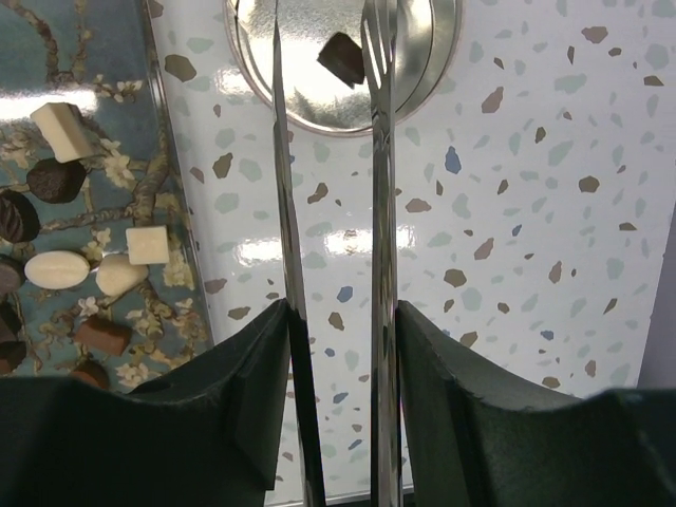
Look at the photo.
width of the cream block @ (x=55, y=118)?
Answer:
2.2 centimetres.
Range to the tray @ (x=82, y=53)?
Answer:
26.7 centimetres.
How far back from the lens is the cream block @ (x=55, y=118)?
Answer:
25.8 centimetres.
